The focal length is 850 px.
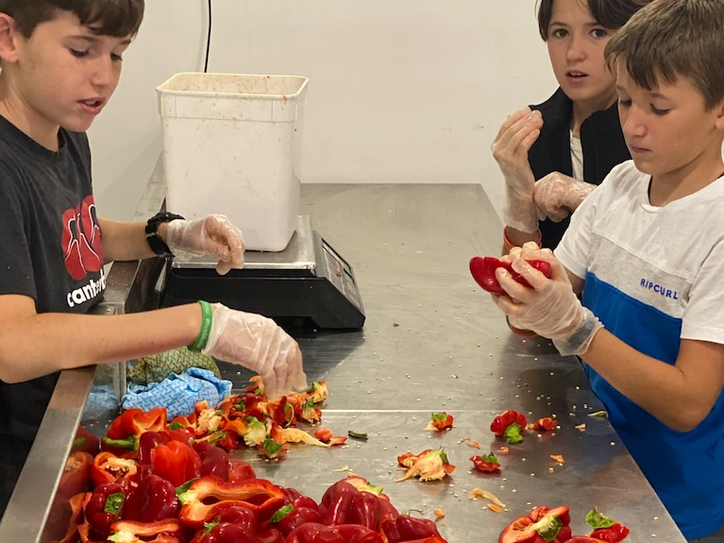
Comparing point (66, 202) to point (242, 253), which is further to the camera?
point (242, 253)

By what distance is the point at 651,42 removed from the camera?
125 centimetres

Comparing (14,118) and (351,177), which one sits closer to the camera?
(14,118)

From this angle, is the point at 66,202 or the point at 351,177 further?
the point at 351,177

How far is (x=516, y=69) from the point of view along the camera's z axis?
2.69m

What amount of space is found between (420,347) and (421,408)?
0.81 feet

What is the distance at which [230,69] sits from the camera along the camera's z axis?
2.64 m

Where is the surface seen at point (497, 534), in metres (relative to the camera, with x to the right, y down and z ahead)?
(0.18, 0.34, 1.10)

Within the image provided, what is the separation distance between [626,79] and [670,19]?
0.34 ft

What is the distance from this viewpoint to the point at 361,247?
219 centimetres

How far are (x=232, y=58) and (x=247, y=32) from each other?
92 mm

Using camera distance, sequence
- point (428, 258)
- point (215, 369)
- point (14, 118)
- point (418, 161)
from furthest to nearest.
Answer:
1. point (418, 161)
2. point (428, 258)
3. point (215, 369)
4. point (14, 118)

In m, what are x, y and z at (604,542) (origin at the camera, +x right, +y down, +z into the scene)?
(0.30, 0.33, 1.05)

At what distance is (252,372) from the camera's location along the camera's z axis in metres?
1.54

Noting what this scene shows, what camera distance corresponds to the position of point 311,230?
6.07 ft

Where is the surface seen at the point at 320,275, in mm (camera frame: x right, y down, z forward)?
(-80, 7, 1643)

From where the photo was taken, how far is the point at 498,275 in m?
1.29

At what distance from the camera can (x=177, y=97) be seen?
163 centimetres

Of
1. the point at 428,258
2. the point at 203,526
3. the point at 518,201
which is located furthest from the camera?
the point at 428,258

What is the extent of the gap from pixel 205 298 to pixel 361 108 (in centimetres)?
125

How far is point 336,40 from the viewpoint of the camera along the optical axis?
2631mm

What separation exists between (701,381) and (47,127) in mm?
1035

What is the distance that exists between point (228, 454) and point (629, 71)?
0.84 m
